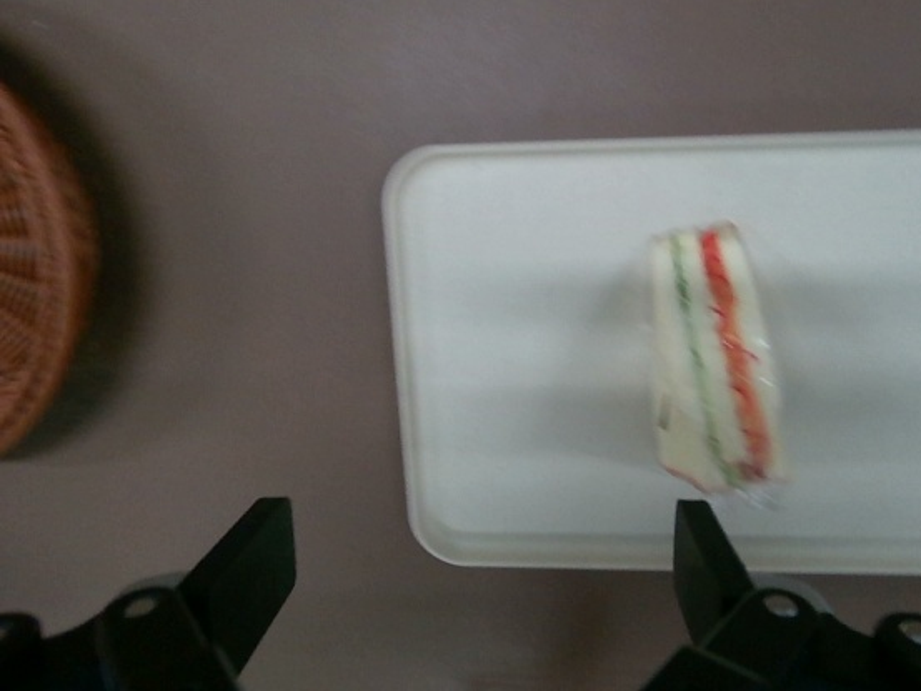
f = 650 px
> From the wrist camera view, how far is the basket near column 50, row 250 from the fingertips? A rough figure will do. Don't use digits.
thirteen inches
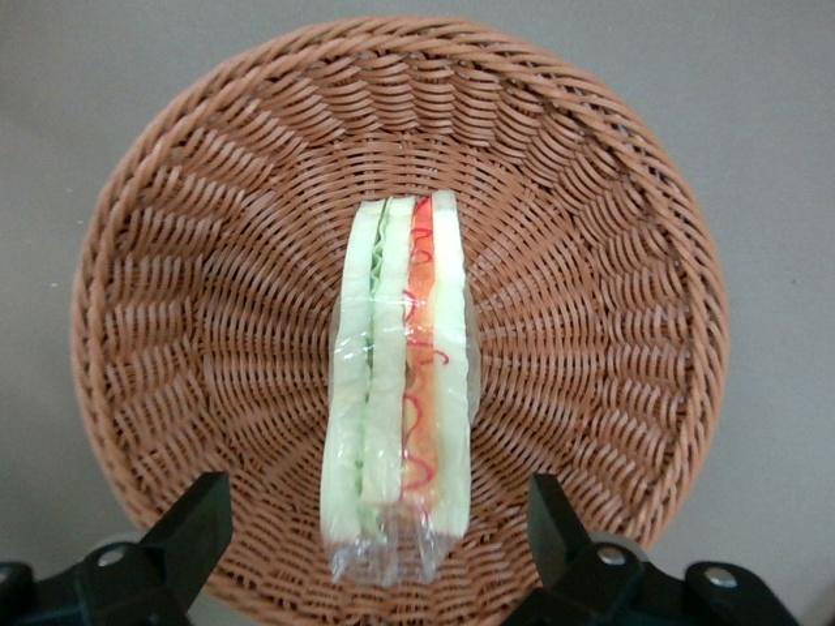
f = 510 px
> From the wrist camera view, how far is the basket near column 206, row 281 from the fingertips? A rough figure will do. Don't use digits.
six inches
